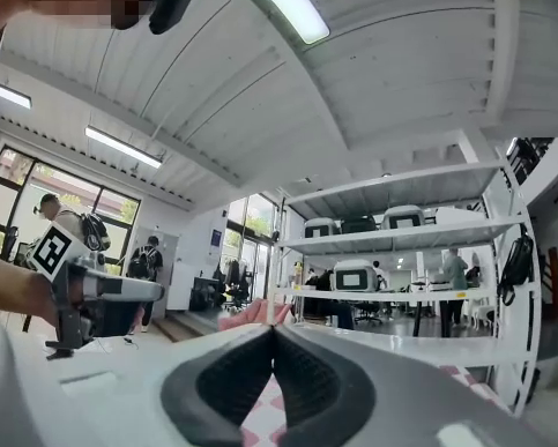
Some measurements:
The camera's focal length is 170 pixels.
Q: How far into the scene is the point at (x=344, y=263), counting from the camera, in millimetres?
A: 1303 mm
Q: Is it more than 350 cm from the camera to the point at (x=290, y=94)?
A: no
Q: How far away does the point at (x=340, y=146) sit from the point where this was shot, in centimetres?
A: 209.1 cm
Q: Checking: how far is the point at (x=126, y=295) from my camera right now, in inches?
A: 6.4 in
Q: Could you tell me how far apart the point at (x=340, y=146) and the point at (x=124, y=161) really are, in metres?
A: 3.918 m
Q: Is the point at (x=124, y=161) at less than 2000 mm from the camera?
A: no
